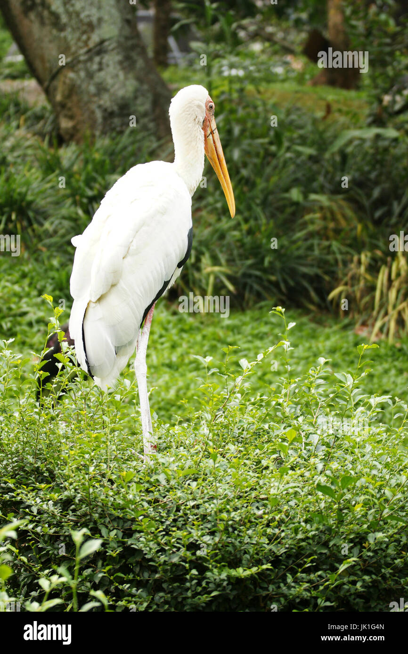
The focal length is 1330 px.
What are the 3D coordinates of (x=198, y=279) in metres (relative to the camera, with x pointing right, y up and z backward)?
(-0.05, 0.45, -12.53)

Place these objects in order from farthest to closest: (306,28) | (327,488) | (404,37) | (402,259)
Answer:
(306,28) → (404,37) → (402,259) → (327,488)

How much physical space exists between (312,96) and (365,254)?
7.44 m

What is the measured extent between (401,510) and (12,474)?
160cm

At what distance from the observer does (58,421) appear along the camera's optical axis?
576 cm

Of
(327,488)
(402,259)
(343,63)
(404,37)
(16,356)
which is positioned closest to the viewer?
(327,488)

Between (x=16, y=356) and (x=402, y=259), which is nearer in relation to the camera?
(x=16, y=356)

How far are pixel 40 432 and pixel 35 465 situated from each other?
0.19m

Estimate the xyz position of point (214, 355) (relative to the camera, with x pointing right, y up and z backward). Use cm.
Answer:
(9, -24, -1098)

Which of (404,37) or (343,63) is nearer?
(404,37)

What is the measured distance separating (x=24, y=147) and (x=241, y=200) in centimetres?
278

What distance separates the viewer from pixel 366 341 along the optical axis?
1195 cm

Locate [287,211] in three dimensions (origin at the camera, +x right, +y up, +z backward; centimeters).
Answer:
(86, 119, -1374)

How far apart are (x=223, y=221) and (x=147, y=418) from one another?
289 inches

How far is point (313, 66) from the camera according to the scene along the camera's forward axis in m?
29.9

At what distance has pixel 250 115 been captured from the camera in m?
15.0

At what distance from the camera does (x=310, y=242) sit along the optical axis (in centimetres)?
1329

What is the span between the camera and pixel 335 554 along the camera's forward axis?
4758mm

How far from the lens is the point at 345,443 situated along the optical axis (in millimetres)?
5590

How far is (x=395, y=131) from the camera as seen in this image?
46.0 feet

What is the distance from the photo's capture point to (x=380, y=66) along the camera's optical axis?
1530 cm

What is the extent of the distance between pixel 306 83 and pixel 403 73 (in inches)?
469

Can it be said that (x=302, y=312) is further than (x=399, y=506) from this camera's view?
Yes
